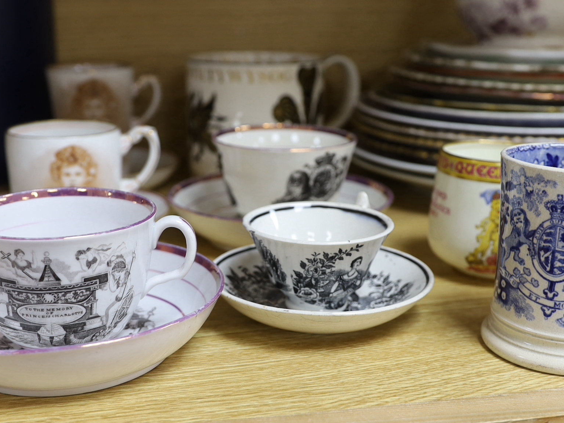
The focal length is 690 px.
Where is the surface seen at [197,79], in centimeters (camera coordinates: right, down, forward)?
(-10, -16, 84)

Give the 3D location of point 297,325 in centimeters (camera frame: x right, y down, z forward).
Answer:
(1, 8, 51)

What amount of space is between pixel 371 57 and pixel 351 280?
570mm

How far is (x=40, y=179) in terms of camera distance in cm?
67

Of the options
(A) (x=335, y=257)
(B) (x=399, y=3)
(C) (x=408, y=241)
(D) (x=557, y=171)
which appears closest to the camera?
(D) (x=557, y=171)

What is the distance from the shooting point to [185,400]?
0.44 m

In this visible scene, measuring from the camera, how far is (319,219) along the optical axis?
609 mm

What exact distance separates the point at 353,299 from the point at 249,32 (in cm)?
54

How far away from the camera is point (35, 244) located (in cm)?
41

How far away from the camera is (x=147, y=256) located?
1.57 feet

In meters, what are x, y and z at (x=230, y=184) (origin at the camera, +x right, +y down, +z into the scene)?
(-0.05, -0.03, 0.71)

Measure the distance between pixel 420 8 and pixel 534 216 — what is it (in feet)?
2.08

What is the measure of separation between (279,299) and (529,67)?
0.40m

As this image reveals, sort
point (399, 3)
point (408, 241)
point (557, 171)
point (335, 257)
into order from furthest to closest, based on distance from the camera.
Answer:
1. point (399, 3)
2. point (408, 241)
3. point (335, 257)
4. point (557, 171)

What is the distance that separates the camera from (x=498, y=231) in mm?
588

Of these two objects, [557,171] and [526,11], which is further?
[526,11]

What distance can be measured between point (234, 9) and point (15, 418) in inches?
27.3

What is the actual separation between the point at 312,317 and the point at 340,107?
53 centimetres

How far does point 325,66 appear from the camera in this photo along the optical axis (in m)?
0.88

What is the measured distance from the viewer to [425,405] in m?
0.43

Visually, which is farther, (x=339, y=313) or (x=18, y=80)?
(x=18, y=80)

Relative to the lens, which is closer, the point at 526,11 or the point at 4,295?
the point at 4,295

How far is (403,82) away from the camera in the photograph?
0.85 metres
